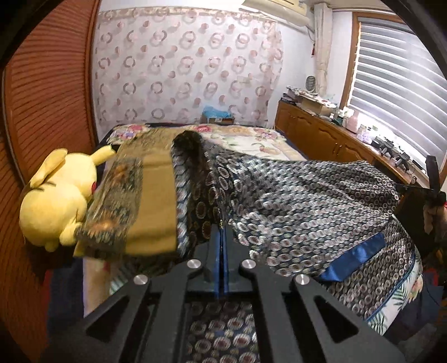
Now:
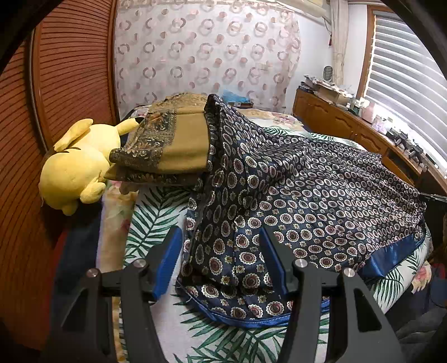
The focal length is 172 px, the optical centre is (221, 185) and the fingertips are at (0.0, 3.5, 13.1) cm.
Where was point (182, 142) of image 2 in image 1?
[148, 215]
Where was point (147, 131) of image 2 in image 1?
[112, 193]
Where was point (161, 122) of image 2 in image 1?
[126, 180]
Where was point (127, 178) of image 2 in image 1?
[96, 256]
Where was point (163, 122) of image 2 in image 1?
[128, 179]
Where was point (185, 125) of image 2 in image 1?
[152, 186]
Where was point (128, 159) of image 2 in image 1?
[92, 244]
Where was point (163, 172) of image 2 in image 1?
[131, 254]
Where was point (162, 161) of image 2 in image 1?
[127, 245]
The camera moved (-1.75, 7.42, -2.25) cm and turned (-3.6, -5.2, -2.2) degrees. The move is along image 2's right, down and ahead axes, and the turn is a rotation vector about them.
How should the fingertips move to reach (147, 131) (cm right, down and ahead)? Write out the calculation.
In image 1: (112, 193)
Lens distortion: too large to triangulate
Depth by eye ~ 23.4 cm
Right of the camera ~ -11.2 cm
Down from the camera ~ -8.1 cm
Offset = (right, down, depth) - fingertips = (-11.2, -8.1, 23.4) - (0.0, 3.5, 13.1) = (-11.2, -11.6, 10.3) cm
Between the fingers? no
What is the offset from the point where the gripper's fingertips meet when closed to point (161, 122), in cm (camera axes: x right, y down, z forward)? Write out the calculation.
In image 1: (126, 180)
Lens distortion: too large to triangulate
Depth by eye ~ 25.2 cm
Right of the camera ~ -9.8 cm
Down from the camera ~ -10.1 cm
Offset = (right, down, depth) - fingertips = (-9.8, -10.1, 25.2) - (0.0, 3.5, 13.1) = (-9.8, -13.6, 12.1) cm
Between the fingers? no
